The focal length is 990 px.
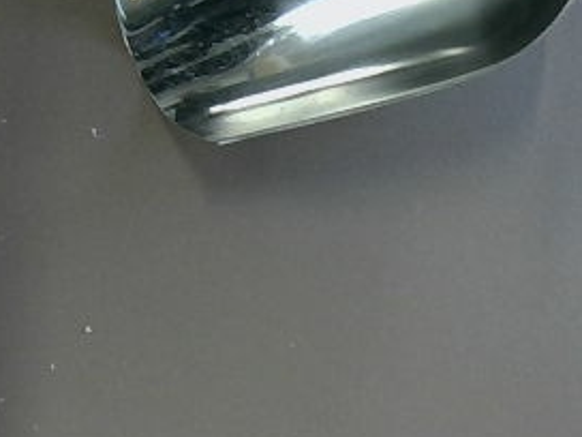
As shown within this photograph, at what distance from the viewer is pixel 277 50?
0.304 m

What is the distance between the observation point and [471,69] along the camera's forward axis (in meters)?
0.300

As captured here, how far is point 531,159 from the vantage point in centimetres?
33.0

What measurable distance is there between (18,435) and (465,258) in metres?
0.155

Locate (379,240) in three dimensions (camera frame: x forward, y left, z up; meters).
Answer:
(0.327, -0.029, -0.007)

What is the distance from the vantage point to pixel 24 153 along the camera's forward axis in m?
0.321

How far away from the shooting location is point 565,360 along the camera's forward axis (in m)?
0.329

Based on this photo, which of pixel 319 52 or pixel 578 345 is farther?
pixel 578 345

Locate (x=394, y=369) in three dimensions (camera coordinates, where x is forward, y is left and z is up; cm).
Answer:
(32.6, -3.4, -5.0)

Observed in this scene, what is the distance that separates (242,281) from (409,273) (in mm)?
55

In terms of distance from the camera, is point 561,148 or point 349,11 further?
point 561,148

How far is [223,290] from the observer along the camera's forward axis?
0.323 m

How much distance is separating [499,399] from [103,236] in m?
0.141

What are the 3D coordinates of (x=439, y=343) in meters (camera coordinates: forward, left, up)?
(0.327, -0.050, -0.042)

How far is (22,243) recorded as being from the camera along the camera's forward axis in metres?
0.320

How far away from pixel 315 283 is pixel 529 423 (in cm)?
8.8

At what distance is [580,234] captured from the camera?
330 mm

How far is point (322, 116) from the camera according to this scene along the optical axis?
0.308 metres

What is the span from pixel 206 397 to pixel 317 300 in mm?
48

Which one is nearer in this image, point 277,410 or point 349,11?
point 349,11

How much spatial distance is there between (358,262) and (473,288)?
4.0 centimetres
